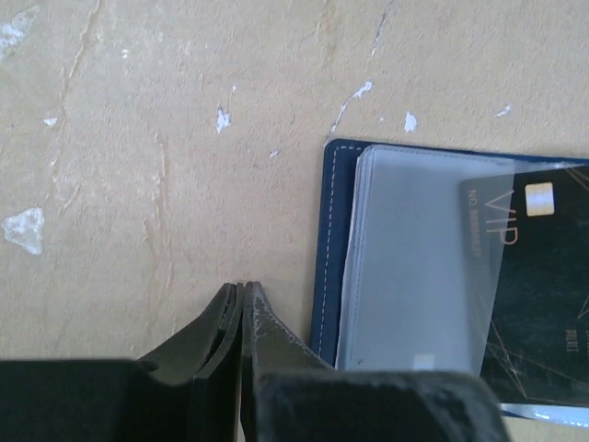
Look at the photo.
Question: the depth at pixel 144,222? Roughly is fine.
Answer: 15 cm

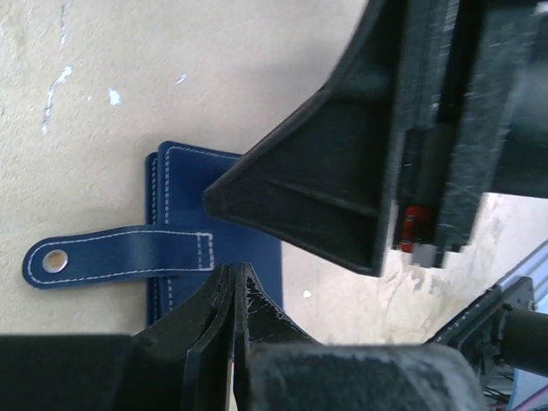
Question: the depth at pixel 190,304? Roughly is fine.
Answer: 9 cm

